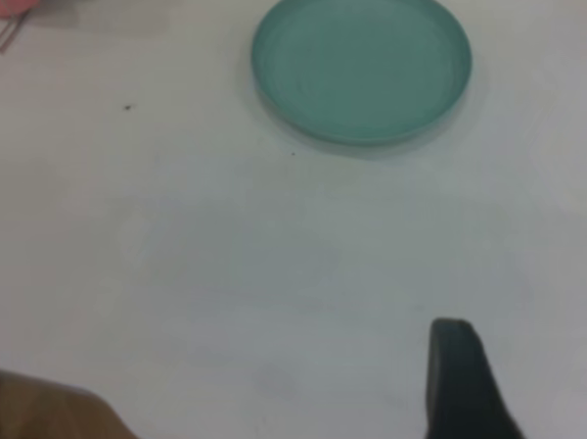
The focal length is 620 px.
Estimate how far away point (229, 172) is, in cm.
51.2
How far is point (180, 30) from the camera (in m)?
0.594
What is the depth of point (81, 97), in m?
0.549
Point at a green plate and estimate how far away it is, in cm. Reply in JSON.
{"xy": [362, 60], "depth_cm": 57.0}
